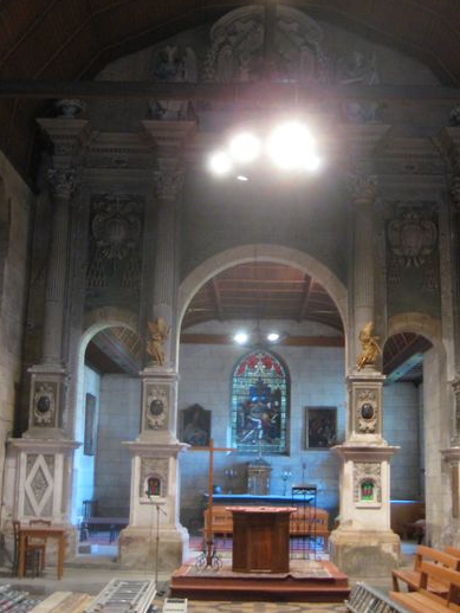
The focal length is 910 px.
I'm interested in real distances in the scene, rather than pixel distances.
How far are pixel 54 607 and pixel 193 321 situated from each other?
16418 mm

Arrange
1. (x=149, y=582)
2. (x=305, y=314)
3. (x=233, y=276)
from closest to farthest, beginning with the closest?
1. (x=149, y=582)
2. (x=233, y=276)
3. (x=305, y=314)

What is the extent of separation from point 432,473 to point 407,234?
14.8 ft

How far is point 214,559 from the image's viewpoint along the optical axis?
14.1 meters

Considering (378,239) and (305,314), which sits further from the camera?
(305,314)

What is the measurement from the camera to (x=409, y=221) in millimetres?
16678

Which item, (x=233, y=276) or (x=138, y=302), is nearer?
(x=138, y=302)

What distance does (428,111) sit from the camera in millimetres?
16944

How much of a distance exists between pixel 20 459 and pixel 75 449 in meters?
0.94

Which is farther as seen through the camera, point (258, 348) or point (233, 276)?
point (258, 348)

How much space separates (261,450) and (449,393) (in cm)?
1040

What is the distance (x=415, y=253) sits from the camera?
16591 mm

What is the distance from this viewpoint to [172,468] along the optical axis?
1534 centimetres

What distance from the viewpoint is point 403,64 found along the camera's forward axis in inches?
674

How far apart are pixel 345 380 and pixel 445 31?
20.5 ft

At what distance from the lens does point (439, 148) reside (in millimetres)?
16499

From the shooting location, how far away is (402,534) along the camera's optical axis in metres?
22.9

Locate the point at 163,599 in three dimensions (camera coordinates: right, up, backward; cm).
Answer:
(-83, -369, -1158)

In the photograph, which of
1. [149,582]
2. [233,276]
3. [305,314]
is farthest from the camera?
[305,314]

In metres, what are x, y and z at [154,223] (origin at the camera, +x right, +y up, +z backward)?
(-1.38, 1.52, -16.64)

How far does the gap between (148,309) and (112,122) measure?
361 centimetres

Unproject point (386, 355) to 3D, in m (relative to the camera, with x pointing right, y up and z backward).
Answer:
(3.86, -1.21, -22.60)

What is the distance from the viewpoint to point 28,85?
11.9 meters
